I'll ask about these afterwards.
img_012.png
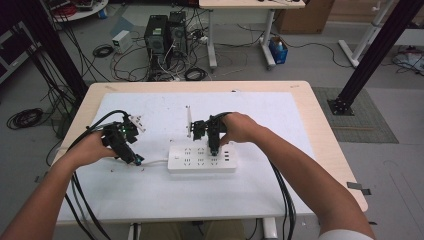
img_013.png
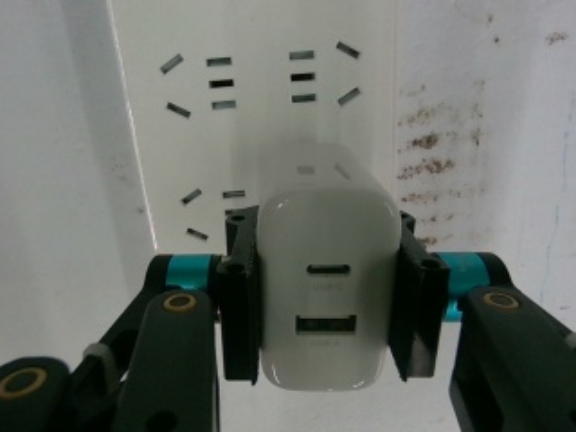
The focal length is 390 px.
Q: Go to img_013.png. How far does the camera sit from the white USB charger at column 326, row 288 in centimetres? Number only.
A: 8.6
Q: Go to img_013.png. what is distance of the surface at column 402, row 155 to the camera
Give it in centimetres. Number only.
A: 16.1
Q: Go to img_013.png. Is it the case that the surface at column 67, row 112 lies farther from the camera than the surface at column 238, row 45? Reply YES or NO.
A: YES.
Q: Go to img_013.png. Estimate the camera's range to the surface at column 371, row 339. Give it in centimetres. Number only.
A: 9.0
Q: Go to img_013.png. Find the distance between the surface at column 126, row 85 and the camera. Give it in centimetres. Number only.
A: 11.8
